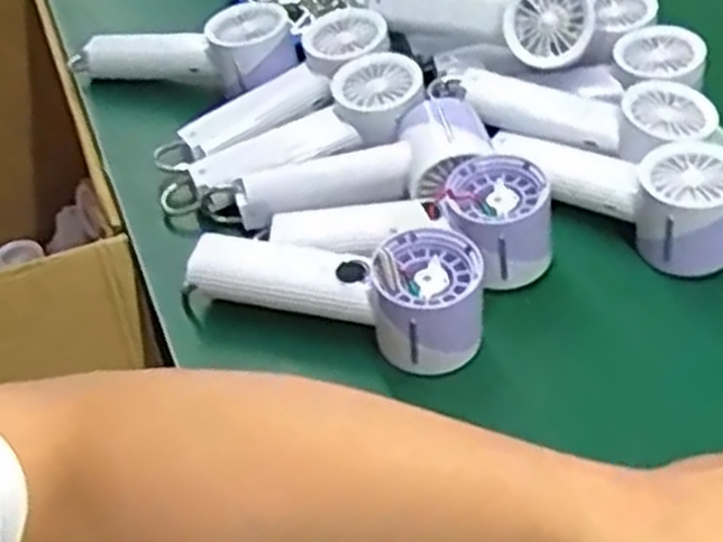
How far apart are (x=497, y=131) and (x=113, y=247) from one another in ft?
0.92

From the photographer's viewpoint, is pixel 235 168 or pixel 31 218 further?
pixel 31 218

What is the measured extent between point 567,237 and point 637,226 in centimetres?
4.5

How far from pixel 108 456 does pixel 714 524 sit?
25.1cm

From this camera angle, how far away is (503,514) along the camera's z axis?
366 mm

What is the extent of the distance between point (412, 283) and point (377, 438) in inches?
6.48

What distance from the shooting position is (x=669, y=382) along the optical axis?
57.6cm

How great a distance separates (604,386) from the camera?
0.58 metres

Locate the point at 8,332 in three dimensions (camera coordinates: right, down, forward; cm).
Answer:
(-24.6, 4.3, 63.7)

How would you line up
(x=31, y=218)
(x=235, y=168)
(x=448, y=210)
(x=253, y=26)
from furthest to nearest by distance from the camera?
(x=31, y=218) → (x=253, y=26) → (x=235, y=168) → (x=448, y=210)

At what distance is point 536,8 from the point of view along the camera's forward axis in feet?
2.07

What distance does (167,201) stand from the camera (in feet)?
2.08

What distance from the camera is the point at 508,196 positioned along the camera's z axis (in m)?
0.56

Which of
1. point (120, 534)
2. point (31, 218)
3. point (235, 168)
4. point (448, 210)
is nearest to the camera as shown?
point (120, 534)

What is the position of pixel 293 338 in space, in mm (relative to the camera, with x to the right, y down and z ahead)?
(-42, 42, 565)

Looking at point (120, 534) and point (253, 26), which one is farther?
point (253, 26)

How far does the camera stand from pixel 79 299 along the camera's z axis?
25.09 inches

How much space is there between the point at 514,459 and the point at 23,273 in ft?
1.26

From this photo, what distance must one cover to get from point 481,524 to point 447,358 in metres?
0.16

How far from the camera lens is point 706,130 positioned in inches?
22.91

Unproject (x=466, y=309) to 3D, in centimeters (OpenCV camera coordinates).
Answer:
(5.9, 2.1, 50.3)

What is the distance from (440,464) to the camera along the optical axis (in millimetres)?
365

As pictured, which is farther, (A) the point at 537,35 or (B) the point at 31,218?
(B) the point at 31,218
